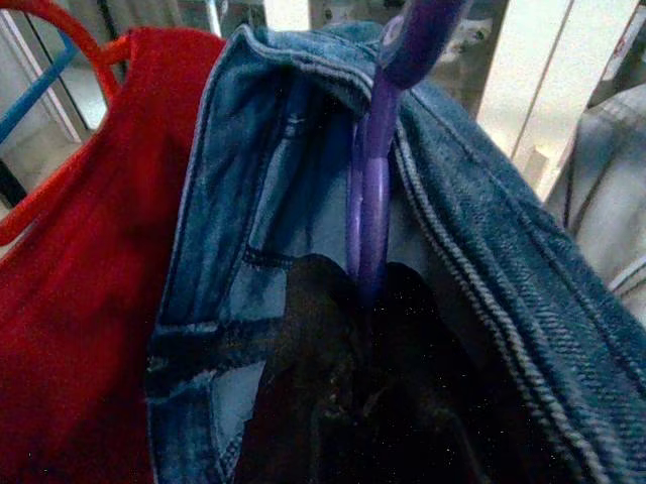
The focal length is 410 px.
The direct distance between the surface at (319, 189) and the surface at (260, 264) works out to 3.6 cm.
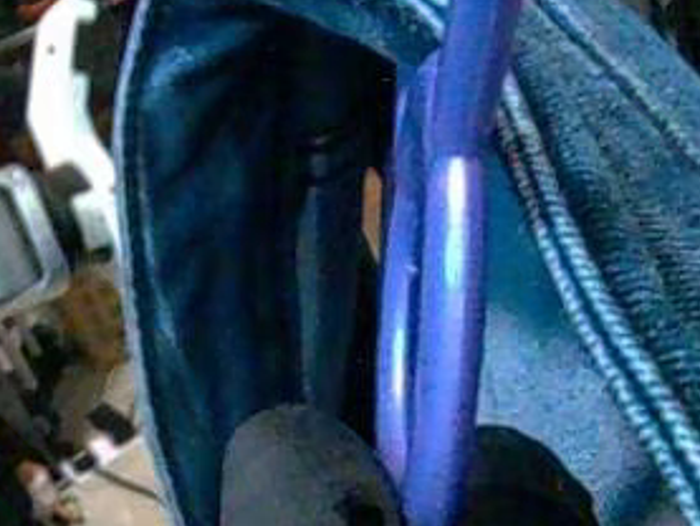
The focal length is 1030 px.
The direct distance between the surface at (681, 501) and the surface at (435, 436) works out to 1.9 cm.
